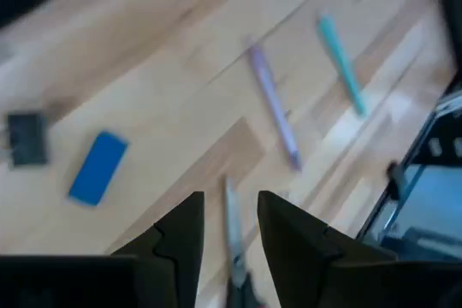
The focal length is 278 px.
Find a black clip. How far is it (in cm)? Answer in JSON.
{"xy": [27, 139], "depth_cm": 16.8}
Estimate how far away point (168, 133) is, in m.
0.221
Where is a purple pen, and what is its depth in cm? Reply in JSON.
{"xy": [274, 106], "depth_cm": 27.8}
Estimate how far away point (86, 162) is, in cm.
18.9
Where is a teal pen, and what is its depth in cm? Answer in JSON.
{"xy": [340, 53], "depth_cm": 32.8}
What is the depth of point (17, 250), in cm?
17.2
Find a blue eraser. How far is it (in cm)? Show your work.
Pixel: (99, 167)
Edges: (80, 203), (115, 134)
Size in the image = sqrt((115 - 80)^2 + (203 - 134)^2) = 77 px
True size ≈ 5.3 cm
Depth = focal length * true size / size in the image = 278 * 5.3 / 77 = 19.1 cm
